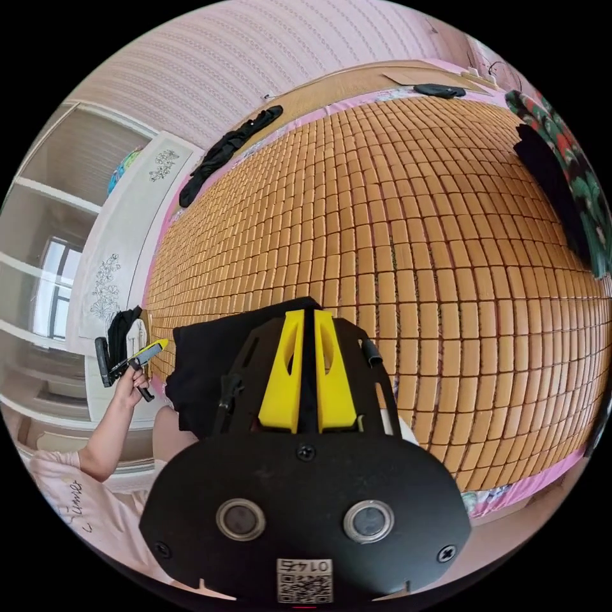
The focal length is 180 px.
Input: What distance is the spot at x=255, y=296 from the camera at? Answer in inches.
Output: 11.7 inches
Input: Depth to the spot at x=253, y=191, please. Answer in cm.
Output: 38.0 centimeters
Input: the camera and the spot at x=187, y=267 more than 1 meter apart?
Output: no
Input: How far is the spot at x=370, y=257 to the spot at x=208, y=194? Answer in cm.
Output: 70.9 centimeters
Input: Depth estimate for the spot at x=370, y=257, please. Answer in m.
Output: 0.205 meters
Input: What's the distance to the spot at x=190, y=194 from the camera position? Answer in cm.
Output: 67.6 centimeters
